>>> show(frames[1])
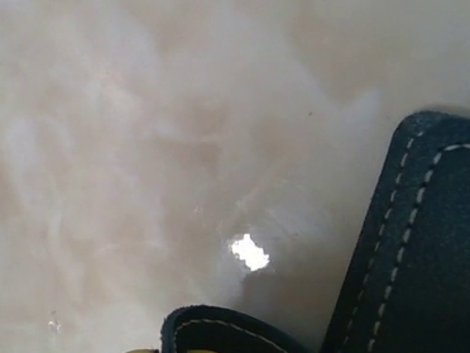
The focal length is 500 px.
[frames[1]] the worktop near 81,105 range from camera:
117 millimeters
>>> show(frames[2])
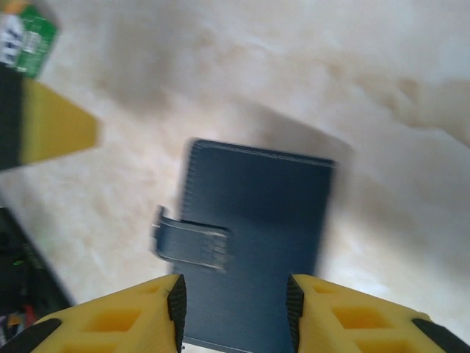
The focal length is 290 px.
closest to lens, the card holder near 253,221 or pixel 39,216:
the card holder near 253,221
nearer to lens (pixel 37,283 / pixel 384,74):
pixel 384,74
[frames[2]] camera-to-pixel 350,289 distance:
78 millimeters
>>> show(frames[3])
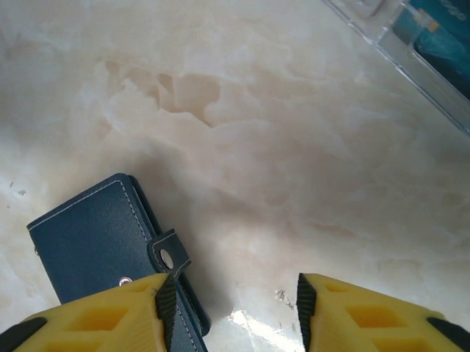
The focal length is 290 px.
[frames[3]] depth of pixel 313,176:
158 millimeters
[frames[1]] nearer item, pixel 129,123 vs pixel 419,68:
pixel 419,68
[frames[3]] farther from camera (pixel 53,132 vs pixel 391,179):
pixel 53,132
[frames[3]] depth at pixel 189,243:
169 millimeters
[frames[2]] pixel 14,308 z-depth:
296 millimeters
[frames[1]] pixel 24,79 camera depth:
125 millimeters
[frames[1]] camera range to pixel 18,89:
126 millimeters
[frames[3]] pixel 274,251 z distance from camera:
161 millimeters
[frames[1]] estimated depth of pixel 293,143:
94 millimeters
